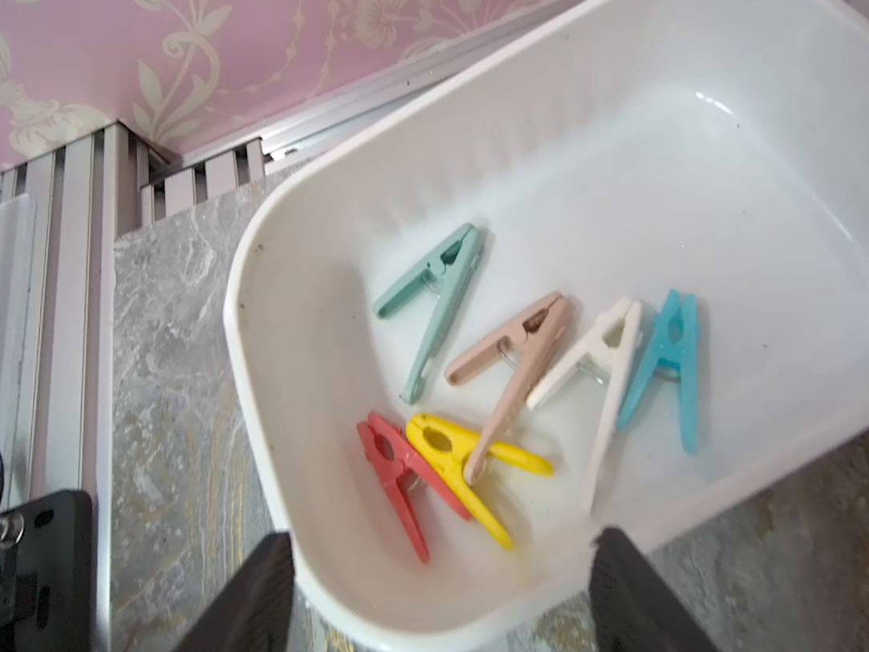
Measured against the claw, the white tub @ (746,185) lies right.
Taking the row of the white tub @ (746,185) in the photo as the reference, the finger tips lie below it.
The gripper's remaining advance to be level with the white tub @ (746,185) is 16.1 cm.
